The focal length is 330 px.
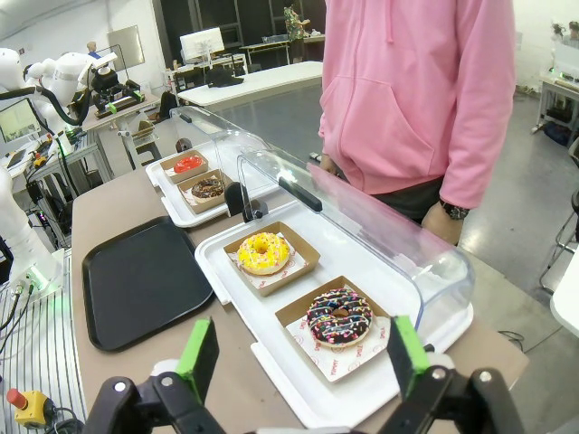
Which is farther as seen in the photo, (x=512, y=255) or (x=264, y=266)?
(x=512, y=255)

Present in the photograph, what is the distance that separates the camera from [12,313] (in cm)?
65.2

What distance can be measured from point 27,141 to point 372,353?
308.6 centimetres

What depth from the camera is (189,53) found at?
149.11 inches

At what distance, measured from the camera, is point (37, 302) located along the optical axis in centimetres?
71.0

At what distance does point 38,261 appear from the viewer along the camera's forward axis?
73.0 cm

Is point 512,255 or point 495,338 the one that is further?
point 512,255

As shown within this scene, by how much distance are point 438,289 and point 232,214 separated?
0.514 metres

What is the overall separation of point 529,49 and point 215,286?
540.0 cm

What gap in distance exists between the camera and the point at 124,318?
0.565 meters

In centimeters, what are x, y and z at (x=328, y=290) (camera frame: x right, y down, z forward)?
(6.8, 9.8, 50.1)

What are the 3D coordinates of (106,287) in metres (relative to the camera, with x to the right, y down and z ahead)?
(-0.392, 0.133, 0.647)

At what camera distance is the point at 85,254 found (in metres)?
0.770

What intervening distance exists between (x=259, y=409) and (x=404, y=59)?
1.868 feet

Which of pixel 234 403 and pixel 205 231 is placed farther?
pixel 205 231

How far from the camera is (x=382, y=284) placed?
0.508m

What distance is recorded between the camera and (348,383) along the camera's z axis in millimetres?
385

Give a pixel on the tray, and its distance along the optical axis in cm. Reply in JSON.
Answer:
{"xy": [146, 281], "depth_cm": 65.5}
